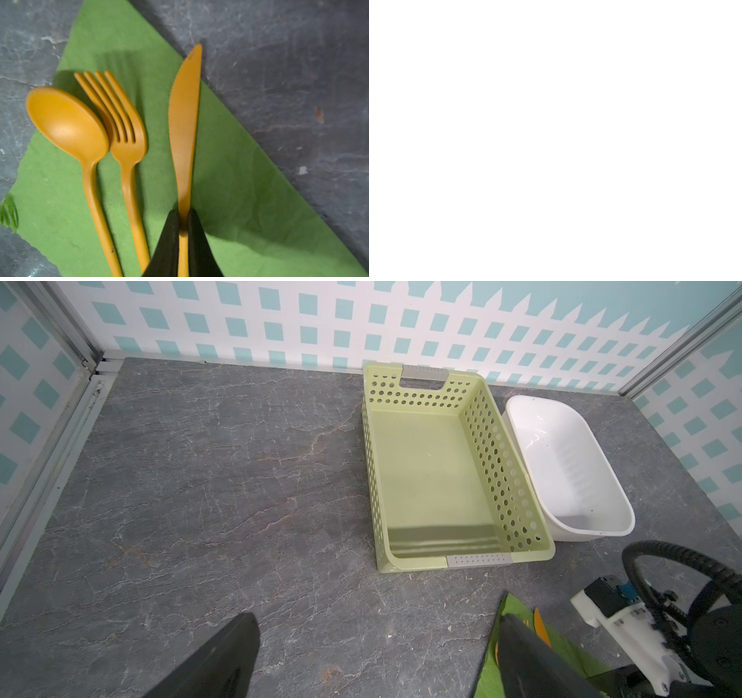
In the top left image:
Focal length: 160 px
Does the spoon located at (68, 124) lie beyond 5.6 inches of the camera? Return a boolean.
false
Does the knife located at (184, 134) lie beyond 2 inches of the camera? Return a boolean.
true
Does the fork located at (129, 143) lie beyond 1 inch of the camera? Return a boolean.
true
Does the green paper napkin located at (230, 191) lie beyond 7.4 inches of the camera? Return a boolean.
false
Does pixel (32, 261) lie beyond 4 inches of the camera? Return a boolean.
true
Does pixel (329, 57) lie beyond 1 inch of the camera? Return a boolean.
true
